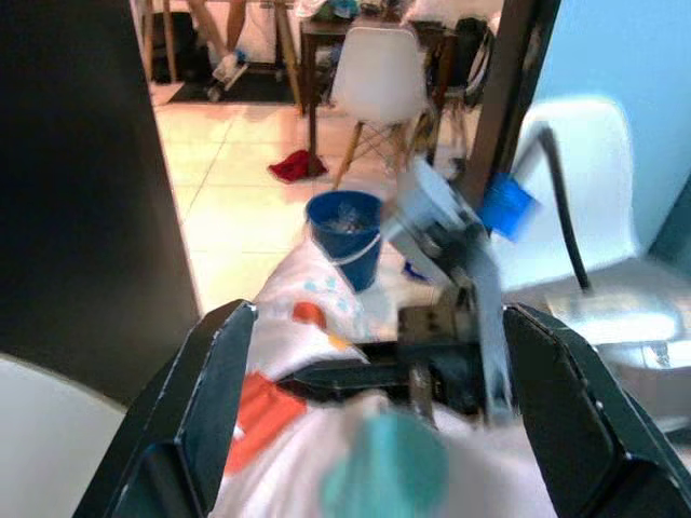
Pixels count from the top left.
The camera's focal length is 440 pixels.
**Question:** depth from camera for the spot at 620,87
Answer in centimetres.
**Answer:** 85.5 centimetres.

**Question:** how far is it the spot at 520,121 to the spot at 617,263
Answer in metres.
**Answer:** 0.351 metres.

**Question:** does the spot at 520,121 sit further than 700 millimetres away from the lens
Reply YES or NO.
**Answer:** YES.

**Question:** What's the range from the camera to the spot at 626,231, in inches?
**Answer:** 36.8 inches.

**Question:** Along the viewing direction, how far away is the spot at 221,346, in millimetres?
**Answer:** 88 millimetres.

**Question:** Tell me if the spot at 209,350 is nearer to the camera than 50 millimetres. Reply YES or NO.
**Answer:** NO.

